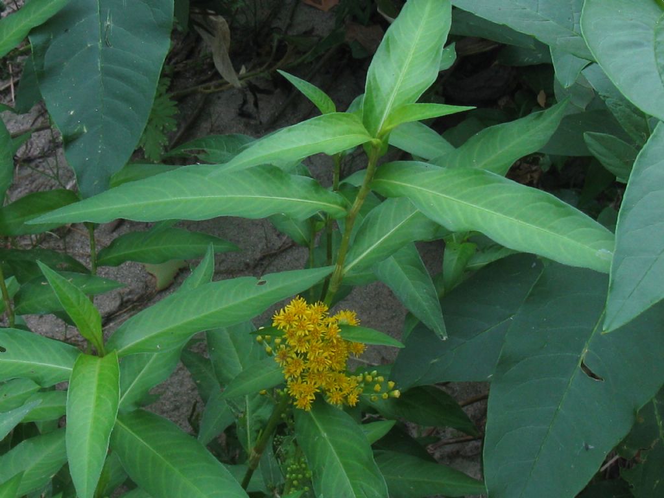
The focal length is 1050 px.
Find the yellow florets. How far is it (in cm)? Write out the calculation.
Location: (316, 354)
Opposite edges: (296, 298), (336, 404)
Size in pixels = sqrt((336 - 296)**2 + (404 - 298)**2) = 113 px
True size ~ 4.4 cm
Distance from the camera = focal length * true size / size in pixels = 1050 * 4.4 / 113 = 40.9 cm
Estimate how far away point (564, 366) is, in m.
0.411
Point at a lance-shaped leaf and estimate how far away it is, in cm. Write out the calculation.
Location: (205, 198)
Opposite edges: (38, 219), (338, 195)
Size in pixels = sqrt((338 - 38)**2 + (219 - 195)**2) = 301 px
True size ~ 11.0 cm
Distance from the camera = focal length * true size / size in pixels = 1050 * 11.0 / 301 = 38.4 cm
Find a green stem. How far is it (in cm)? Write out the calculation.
Location: (351, 223)
Opposite edges: (327, 304), (377, 144)
Size in pixels = sqrt((377 - 327)**2 + (304 - 144)**2) = 168 px
True size ~ 6.5 cm
Distance from the camera = focal length * true size / size in pixels = 1050 * 6.5 / 168 = 40.6 cm
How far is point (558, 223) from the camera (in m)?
0.355
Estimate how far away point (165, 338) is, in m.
0.383
